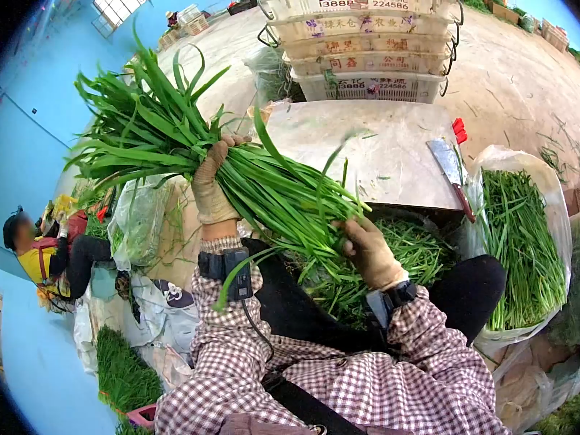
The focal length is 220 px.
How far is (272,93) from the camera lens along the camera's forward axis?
3.791 ft

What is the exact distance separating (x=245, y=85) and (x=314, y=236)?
166.1cm

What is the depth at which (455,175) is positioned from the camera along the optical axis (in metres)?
0.50

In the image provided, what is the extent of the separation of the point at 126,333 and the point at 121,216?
2.856 feet

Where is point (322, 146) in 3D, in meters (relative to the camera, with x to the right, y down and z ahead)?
(0.102, -0.228, 0.686)

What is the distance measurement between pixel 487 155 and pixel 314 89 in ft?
2.40

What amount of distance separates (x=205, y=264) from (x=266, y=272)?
337mm

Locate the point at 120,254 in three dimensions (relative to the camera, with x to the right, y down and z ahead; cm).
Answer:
(-89.4, 18.4, 91.1)

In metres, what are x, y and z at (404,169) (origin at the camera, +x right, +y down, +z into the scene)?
(0.326, -0.141, 0.569)

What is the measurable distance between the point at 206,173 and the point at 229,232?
0.09 m

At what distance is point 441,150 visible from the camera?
0.55 meters

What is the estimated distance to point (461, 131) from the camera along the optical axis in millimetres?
537

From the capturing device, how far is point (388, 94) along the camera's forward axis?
0.80 m

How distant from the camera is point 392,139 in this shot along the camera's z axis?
2.023ft

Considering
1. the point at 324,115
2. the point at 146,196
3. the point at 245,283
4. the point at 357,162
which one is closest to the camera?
the point at 245,283

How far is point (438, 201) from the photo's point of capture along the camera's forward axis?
19.87 inches

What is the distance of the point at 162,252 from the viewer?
1170mm

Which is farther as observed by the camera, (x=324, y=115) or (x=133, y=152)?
(x=324, y=115)

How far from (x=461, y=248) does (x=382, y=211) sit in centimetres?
29.3

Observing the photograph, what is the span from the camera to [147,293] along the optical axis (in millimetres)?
1116

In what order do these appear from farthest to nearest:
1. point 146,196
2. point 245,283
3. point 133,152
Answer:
point 146,196 → point 245,283 → point 133,152

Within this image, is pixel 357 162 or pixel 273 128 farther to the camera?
pixel 273 128
